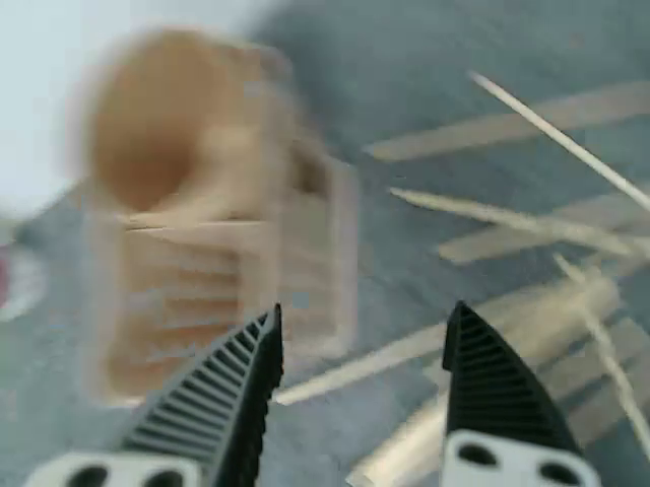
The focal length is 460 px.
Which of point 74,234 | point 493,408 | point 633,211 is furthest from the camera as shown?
point 74,234

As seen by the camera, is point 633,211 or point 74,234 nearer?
point 633,211

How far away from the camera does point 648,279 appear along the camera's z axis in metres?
0.258

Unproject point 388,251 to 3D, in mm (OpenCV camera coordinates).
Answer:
(48, 8, 301)

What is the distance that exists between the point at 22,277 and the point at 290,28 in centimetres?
29.9

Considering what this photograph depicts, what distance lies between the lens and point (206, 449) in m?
0.080

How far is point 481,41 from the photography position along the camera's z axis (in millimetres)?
296

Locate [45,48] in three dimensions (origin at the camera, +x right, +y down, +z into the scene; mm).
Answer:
(-183, -129, 315)

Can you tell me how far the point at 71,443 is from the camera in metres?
0.367

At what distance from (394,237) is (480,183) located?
63mm

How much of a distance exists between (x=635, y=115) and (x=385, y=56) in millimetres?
154

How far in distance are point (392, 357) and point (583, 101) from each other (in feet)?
0.636

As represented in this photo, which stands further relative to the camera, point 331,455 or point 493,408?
point 331,455

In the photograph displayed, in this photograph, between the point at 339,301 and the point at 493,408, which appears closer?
the point at 493,408

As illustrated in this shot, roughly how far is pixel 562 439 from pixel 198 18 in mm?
356

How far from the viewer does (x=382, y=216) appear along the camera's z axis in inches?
11.92

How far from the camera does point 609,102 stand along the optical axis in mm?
273

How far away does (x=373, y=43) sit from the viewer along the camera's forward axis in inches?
12.33

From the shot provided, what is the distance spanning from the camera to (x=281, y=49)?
1.081 ft

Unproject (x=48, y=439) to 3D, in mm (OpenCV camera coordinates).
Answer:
(-215, 163, 373)

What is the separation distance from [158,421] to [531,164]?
264 millimetres

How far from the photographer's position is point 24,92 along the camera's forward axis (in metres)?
0.333

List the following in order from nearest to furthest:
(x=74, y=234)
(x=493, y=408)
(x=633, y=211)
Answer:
(x=493, y=408)
(x=633, y=211)
(x=74, y=234)
